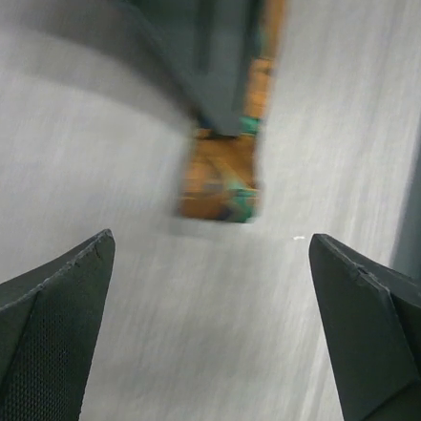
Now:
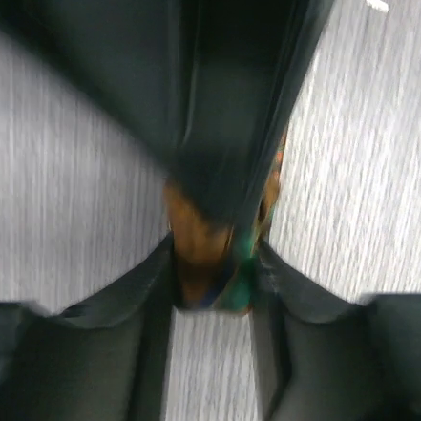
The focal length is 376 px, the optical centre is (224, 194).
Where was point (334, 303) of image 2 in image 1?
on the gripper
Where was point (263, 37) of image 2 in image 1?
moved
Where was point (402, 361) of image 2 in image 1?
on the gripper
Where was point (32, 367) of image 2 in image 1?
on the gripper
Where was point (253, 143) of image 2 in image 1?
moved
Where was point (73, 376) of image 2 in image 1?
on the gripper
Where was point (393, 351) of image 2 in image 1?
on the gripper
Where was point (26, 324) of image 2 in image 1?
on the gripper
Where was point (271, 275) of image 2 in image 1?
on the gripper
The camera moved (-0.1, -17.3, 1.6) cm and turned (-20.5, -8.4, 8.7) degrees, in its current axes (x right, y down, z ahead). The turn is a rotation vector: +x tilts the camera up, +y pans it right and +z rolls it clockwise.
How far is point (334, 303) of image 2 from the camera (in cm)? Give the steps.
In image 1: it moves with the camera, so can't triangulate
Estimated depth ≈ 8.0 cm
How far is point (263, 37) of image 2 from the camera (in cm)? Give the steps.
In image 1: it moved, so can't triangulate
Estimated depth ≈ 6.7 cm
